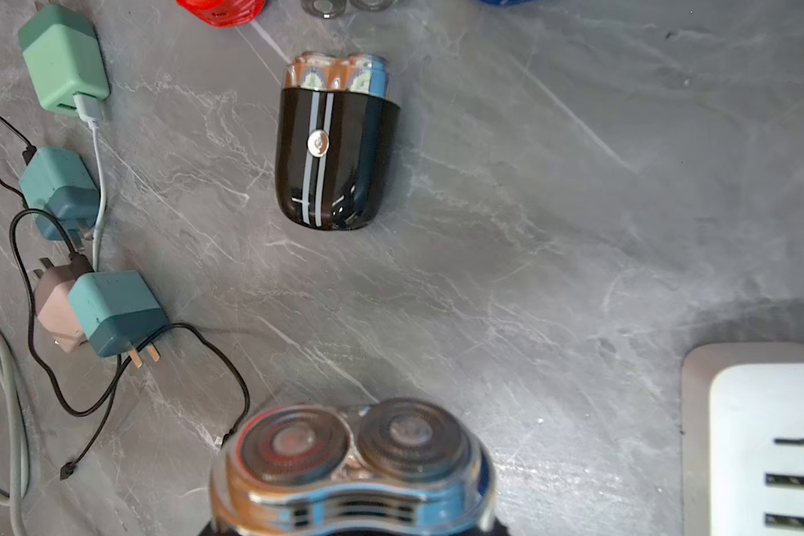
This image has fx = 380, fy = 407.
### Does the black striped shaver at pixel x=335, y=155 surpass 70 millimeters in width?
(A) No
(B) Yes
A

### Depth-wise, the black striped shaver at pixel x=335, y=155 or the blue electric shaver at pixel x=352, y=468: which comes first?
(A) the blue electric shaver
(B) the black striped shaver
A

